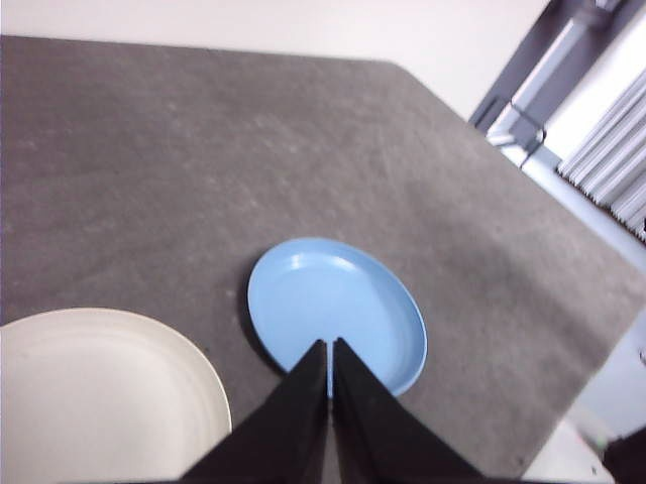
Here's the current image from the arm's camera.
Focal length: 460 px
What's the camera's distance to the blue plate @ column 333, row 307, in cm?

50.6 centimeters

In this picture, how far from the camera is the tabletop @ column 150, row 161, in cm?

55.5 centimeters

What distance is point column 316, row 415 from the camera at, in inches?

3.7 inches

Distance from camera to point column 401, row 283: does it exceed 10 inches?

yes

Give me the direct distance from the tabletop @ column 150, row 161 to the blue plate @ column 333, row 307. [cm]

28.2 centimeters

